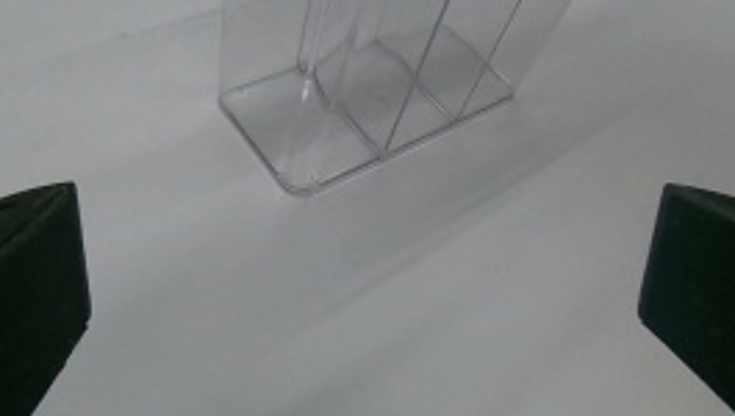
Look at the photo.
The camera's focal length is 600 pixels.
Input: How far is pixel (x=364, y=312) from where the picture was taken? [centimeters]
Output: Pixel (x=364, y=312) sits about 20.1 centimeters away.
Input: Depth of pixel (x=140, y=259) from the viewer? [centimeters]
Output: Estimated at 19.3 centimeters.
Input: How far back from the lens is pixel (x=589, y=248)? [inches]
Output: Pixel (x=589, y=248) sits about 9.5 inches away.
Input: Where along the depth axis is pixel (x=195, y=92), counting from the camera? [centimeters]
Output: 24.0 centimeters or so.
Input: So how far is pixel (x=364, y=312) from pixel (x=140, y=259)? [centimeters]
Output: Approximately 7.6 centimeters.
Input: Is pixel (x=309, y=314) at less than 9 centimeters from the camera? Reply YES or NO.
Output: NO
